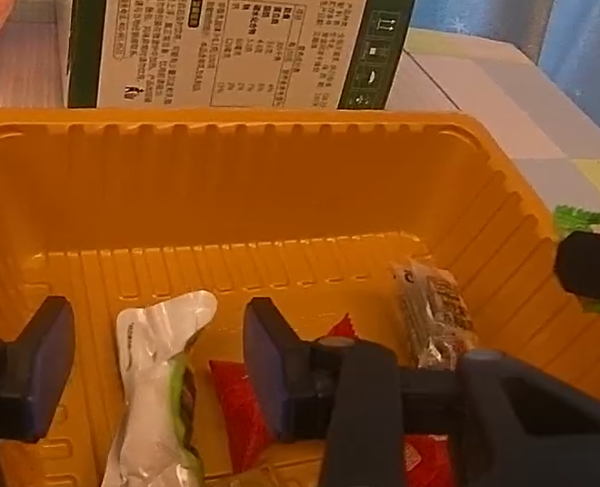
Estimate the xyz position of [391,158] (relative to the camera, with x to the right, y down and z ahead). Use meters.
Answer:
(0.049, -0.044, 0.354)

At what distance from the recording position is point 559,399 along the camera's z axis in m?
0.088

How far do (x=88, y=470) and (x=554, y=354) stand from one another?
0.211 metres

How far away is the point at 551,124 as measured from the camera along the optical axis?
57.5 cm

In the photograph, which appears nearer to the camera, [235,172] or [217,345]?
[217,345]

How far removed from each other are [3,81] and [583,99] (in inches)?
28.71

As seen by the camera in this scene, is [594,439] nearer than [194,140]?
Yes

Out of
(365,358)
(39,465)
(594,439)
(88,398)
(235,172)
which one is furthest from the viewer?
(235,172)

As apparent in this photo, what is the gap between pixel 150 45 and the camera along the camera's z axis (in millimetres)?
355

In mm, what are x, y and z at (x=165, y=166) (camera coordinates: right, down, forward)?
(-61, -35, 304)

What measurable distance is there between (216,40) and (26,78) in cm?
14.9

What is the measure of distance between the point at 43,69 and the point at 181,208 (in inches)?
7.68

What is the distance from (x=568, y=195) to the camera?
0.482 meters

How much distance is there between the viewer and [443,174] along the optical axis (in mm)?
368

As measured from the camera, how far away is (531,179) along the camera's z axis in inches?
19.16

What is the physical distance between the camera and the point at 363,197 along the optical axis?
1.182ft

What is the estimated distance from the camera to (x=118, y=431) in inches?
9.40

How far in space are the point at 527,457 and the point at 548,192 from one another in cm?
44.0

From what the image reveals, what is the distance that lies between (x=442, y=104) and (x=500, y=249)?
23.6 cm

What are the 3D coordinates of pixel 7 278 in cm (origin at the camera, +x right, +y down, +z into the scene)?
(-11.6, 1.6, 25.6)

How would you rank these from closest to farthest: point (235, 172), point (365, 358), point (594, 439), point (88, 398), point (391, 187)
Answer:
point (594, 439), point (365, 358), point (88, 398), point (235, 172), point (391, 187)

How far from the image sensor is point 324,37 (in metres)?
0.388

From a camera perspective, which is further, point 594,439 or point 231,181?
point 231,181
